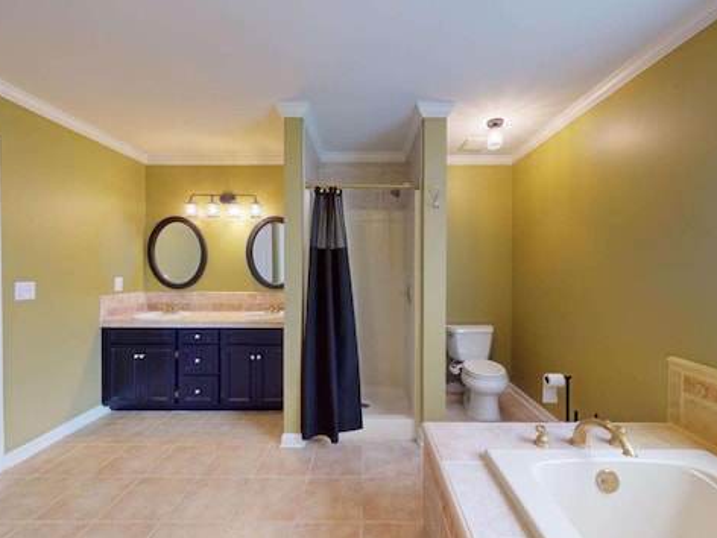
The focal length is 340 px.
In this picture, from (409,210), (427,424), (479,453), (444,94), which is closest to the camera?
(479,453)

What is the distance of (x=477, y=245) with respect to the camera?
130 inches

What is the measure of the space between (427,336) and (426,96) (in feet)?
5.26

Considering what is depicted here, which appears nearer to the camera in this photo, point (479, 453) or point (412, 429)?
point (479, 453)

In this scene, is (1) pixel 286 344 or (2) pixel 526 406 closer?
(1) pixel 286 344

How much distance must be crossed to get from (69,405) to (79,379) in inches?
7.8

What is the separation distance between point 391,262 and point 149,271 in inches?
96.4

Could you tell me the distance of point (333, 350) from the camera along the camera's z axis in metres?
2.45

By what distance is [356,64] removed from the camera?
74.1 inches

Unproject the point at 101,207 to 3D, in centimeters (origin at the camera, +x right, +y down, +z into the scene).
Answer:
(-218, -52, 298)

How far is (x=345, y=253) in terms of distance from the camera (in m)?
2.55

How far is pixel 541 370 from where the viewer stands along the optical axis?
9.12 feet

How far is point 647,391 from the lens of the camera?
1.71 meters

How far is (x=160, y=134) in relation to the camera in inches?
116

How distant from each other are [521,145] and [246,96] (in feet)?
7.58

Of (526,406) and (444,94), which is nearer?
(444,94)

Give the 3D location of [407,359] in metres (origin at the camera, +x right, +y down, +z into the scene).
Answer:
(0.44, 0.79, 3.01)

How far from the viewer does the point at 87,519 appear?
1.76 m

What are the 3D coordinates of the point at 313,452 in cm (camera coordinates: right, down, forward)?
(-30, 126, 237)

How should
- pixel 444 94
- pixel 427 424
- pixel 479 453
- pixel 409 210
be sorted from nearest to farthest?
1. pixel 479 453
2. pixel 427 424
3. pixel 444 94
4. pixel 409 210

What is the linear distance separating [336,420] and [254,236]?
196cm

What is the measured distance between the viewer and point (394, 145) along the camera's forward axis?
10.1ft

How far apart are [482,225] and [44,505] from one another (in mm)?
3616
